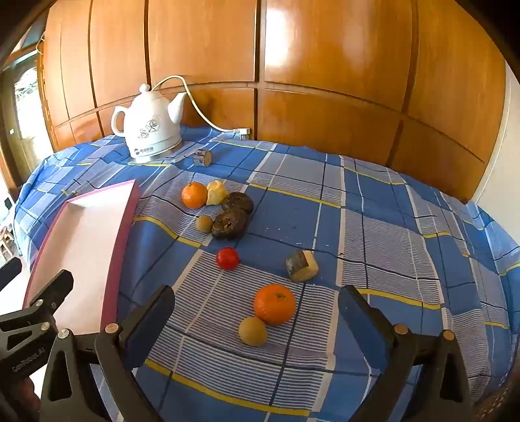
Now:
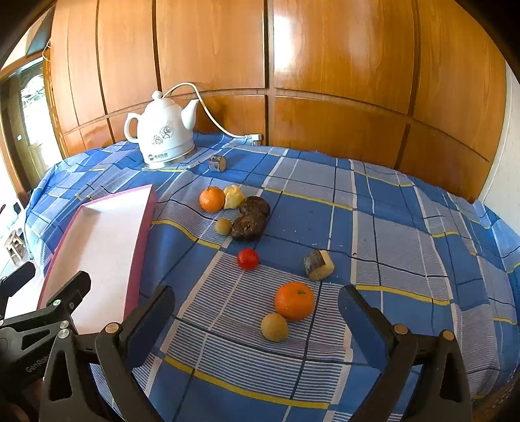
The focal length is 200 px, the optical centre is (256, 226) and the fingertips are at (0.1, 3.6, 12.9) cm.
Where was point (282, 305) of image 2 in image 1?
[261, 309]
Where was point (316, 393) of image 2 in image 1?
[296, 400]
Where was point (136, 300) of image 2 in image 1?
[115, 300]
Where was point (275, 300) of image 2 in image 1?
[254, 302]
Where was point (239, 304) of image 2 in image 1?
[217, 305]
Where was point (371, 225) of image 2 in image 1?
[360, 224]
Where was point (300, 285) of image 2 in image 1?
[280, 288]
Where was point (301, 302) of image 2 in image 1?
[280, 305]
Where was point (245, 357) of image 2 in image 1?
[222, 362]
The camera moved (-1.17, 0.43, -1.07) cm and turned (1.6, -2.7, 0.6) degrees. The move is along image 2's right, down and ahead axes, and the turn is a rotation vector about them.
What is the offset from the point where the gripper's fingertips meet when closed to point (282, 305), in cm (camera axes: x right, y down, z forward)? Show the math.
In image 1: (261, 309)
Lens distortion: too large to triangulate
Depth ≈ 17.5 cm
Right of the camera ≈ 2.5 cm
Down from the camera ≈ 7.4 cm
From the fingertips = (right, down, depth) − fingertips = (2.5, 7.4, 17.5) − (0.1, 3.6, 12.9) = (2.4, 3.8, 4.6) cm
Is that point where the fingertips would close? no
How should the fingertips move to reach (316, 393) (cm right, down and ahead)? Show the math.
In image 1: (296, 400)
Lens distortion: too large to triangulate
Depth ≈ 12.3 cm
Right of the camera ≈ 5.3 cm
Down from the camera ≈ 14.6 cm
From the fingertips = (right, down, depth) − fingertips = (5.3, 14.6, 12.3) − (0.1, 3.6, 12.9) = (5.2, 11.0, -0.6) cm
Is that point where the fingertips would close? no
